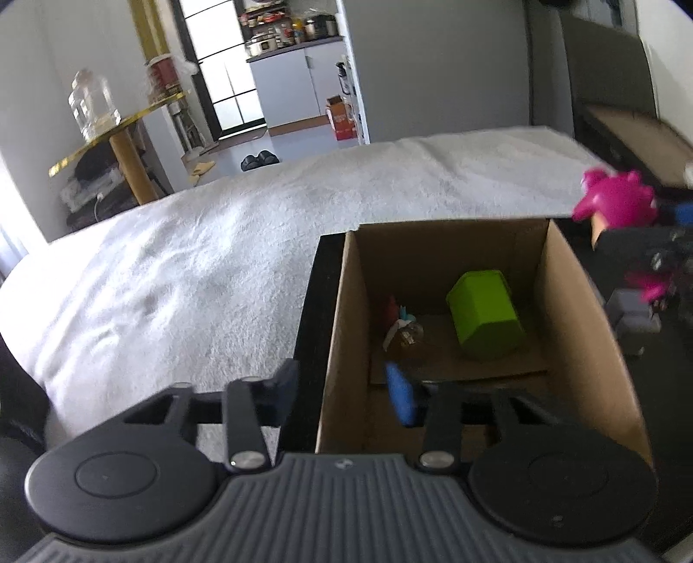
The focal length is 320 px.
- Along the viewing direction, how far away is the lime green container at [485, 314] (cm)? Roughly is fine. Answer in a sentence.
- From the lens, the lime green container at [485, 314] is about 21 cm away.
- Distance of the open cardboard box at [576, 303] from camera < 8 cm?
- no
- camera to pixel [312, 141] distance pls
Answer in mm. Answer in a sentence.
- The distance between the lens and pixel [312, 141] is 2234 mm.
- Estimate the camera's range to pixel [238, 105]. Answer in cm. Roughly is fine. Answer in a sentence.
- The range from the camera to pixel [238, 105] is 278 cm.
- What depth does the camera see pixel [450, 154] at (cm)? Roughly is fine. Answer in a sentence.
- The range from the camera to pixel [450, 154] is 56 cm.
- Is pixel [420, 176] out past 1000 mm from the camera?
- no
